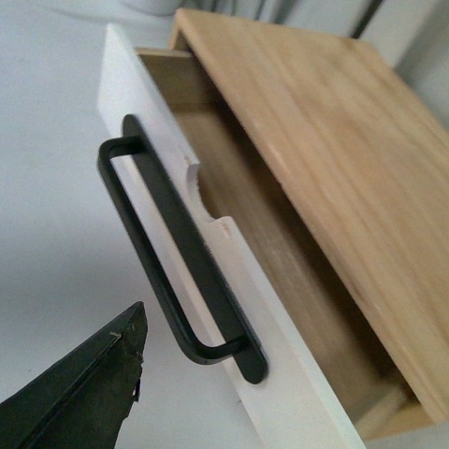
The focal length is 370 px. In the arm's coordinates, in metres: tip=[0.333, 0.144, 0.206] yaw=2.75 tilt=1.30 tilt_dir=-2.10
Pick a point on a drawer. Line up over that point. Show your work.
Drawer: pixel (282, 375)
Spot straight below the gripper: (206, 391)
Offset right in the image ≈ 0.051 m
Offset up in the image ≈ 0.025 m
Image right, in the arm's axes = (cos(yaw), sin(yaw)) = (cos(2.75), sin(2.75)) = (-0.924, 0.382)
Image up, in the arm's axes = (-sin(yaw), cos(yaw)) = (-0.382, -0.924)
Move = offset right × image right + offset up × image up = 0.051 × (-0.924, 0.382) + 0.025 × (-0.382, -0.924) = (-0.057, -0.004) m
New position = tip + move = (0.333, 0.144) + (-0.057, -0.004) = (0.276, 0.140) m
Distance to move = √((-0.057)² + (-0.004)²) = 0.057 m
Lined up already (within 0.02 m)? 0.057 ≥ 0.02, so no
